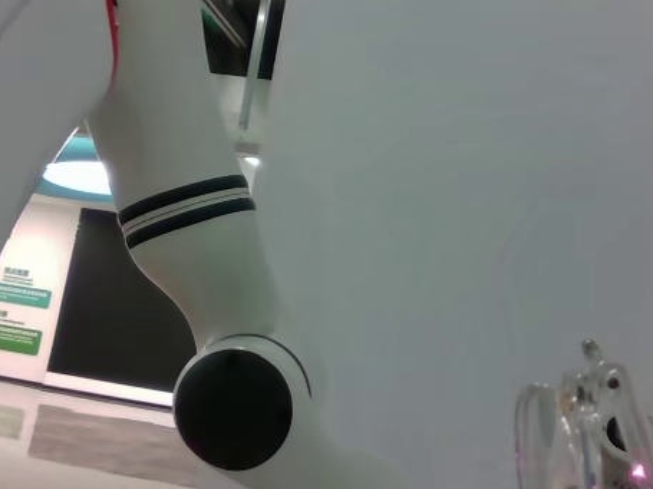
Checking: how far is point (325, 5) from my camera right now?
roughly 2.6 feet

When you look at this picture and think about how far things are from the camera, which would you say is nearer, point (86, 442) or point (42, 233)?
point (86, 442)

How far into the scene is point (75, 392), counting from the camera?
roughly 17.1 feet

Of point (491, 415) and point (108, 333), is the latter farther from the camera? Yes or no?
yes

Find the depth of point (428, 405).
roughly 2.4 feet

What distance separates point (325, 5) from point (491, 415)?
roughly 1.3 feet

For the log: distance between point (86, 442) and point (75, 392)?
roughly 2.0 feet

